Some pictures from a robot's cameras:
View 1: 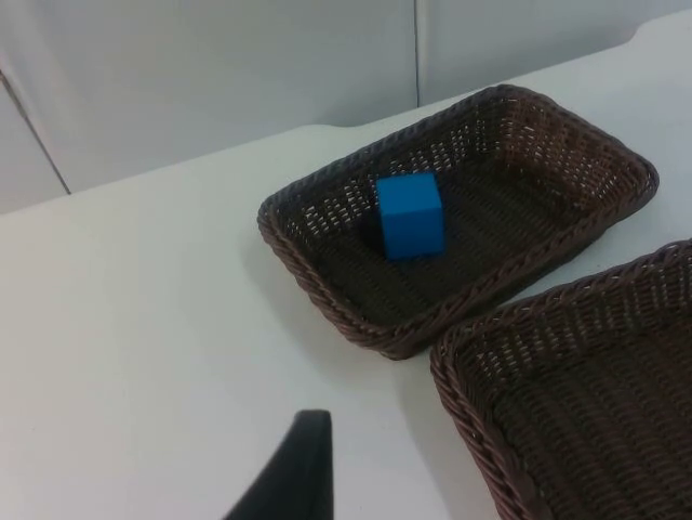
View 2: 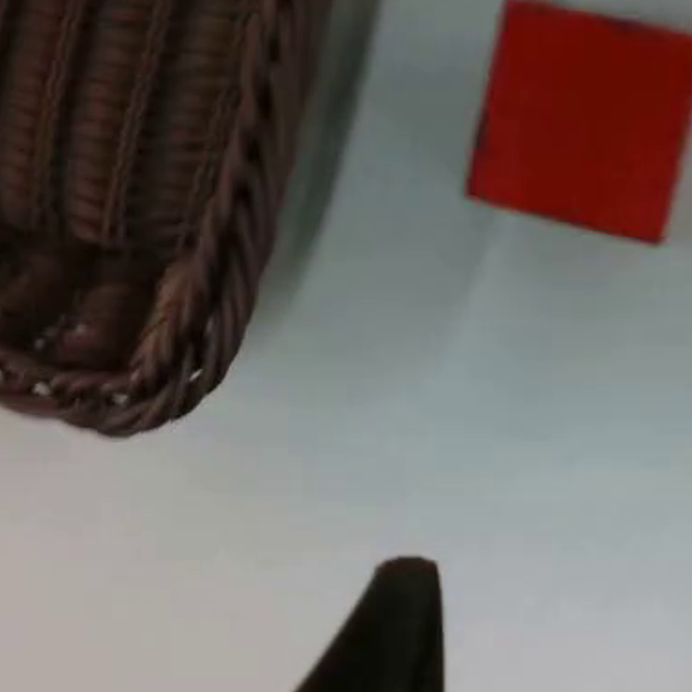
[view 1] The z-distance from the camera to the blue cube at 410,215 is 52.8cm.
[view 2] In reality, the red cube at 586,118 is 4.8cm wide.
